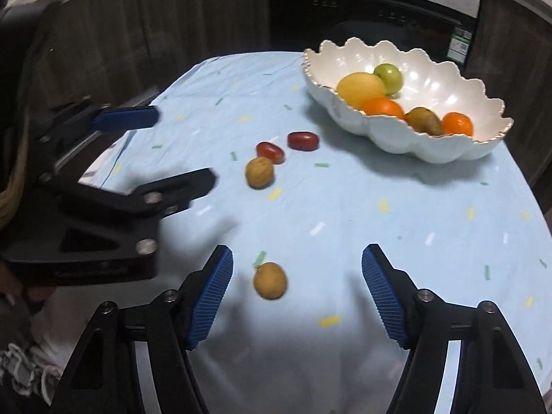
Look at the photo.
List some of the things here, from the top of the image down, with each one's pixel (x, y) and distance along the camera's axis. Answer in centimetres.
green jujube fruit: [392, 78]; 29.2 cm
white scalloped bowl: [441, 88]; 31.4 cm
orange fruit: [382, 105]; 21.5 cm
brown kiwi fruit: [422, 119]; 18.5 cm
orange fruit: [452, 122]; 23.1 cm
red grape tomato: [307, 141]; 23.9 cm
red grape tomato: [269, 150]; 22.7 cm
brown longan fruit: [259, 172]; 19.8 cm
brown longan fruit: [270, 281]; 13.7 cm

